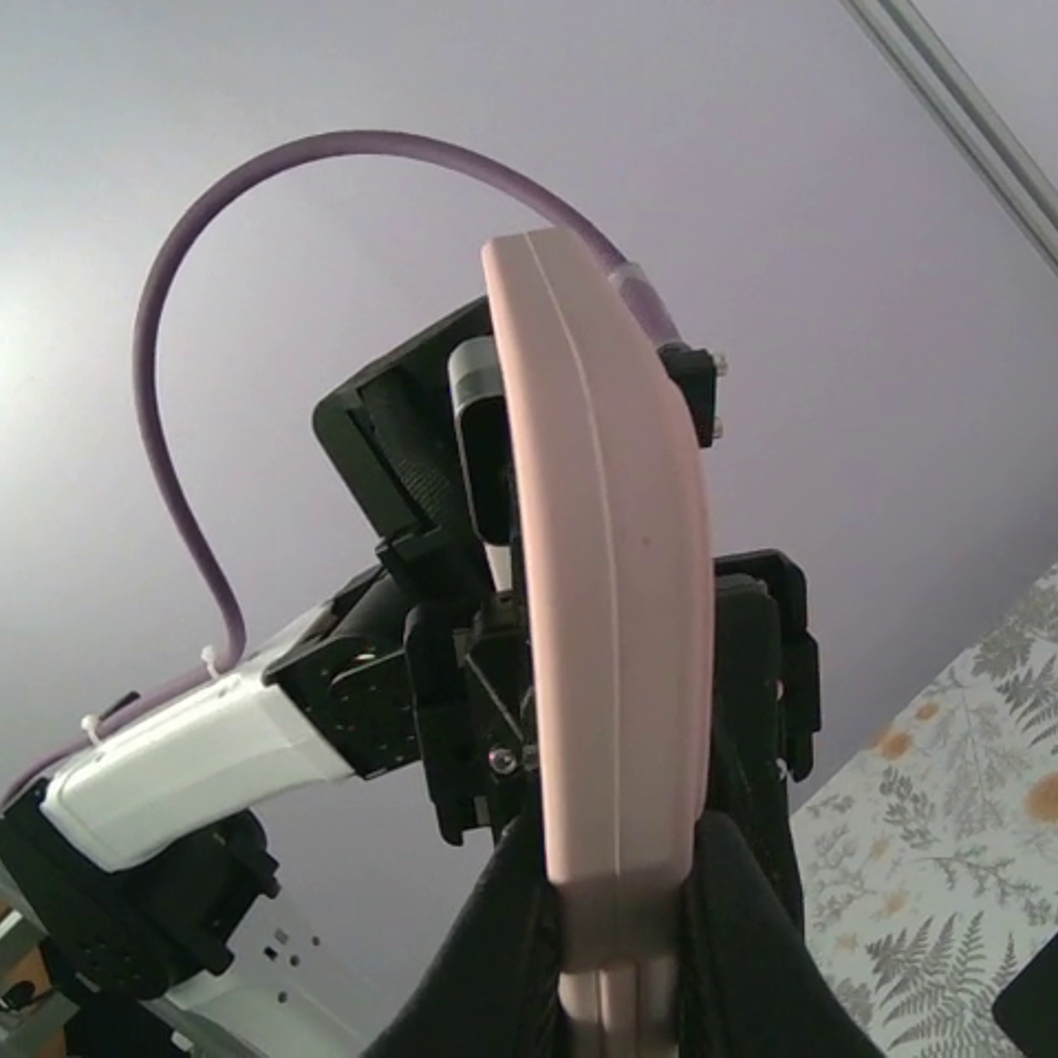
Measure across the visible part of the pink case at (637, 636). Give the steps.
Real size ≈ 1.4 cm
Edges: (532, 648), (710, 629)
Size in the image = √((710 - 532)² + (648 - 629)²) = 179 px
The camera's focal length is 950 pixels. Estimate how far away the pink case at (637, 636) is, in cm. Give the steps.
Depth = focal length × real size / size in the image = 950 × 1.4 / 179 = 7.4 cm
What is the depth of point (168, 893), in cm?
46.6
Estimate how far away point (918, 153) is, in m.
0.798
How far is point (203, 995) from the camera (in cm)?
47.5
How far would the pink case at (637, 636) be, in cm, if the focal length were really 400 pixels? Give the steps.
Depth = focal length × real size / size in the image = 400 × 1.4 / 179 = 3.1 cm
